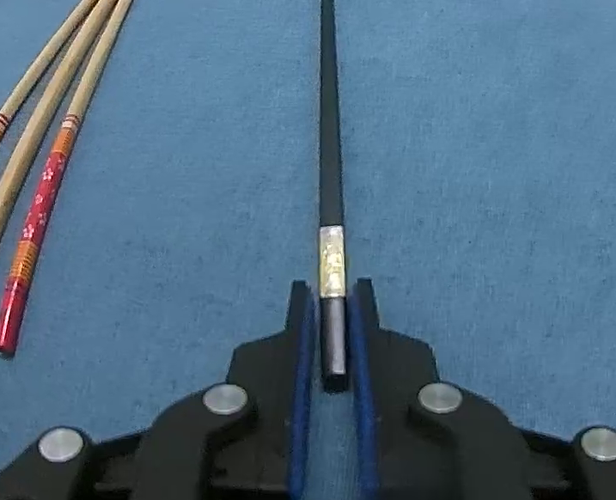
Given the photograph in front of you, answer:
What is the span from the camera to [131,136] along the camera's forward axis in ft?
0.563

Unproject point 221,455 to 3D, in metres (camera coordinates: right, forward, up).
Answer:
(-0.013, 0.072, -0.030)

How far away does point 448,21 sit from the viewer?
18.9 centimetres

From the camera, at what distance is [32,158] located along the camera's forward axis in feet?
0.558

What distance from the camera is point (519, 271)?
131 mm

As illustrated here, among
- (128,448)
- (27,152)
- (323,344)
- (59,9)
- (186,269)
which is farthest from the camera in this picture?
(59,9)

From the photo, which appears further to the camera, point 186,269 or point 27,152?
point 27,152

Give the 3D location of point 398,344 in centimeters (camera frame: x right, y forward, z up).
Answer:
(1.6, 9.6, -1.8)

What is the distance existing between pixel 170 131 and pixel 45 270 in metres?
0.063

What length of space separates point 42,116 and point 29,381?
0.334 ft

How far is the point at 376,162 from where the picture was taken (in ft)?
0.506

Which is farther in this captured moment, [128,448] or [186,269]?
[186,269]

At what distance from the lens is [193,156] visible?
163mm

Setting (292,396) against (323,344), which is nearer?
(292,396)

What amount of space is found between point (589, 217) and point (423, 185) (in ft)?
0.165

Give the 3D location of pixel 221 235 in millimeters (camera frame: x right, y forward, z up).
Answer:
(-24, 147, 4)

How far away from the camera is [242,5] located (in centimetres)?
20.7

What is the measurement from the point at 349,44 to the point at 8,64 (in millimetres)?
159

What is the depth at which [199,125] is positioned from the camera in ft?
0.558

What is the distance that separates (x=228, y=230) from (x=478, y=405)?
9.2 cm

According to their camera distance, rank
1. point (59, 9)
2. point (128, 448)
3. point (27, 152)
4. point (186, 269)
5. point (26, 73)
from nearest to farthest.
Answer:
1. point (128, 448)
2. point (186, 269)
3. point (27, 152)
4. point (26, 73)
5. point (59, 9)

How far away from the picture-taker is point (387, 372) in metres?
0.088

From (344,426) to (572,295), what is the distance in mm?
67
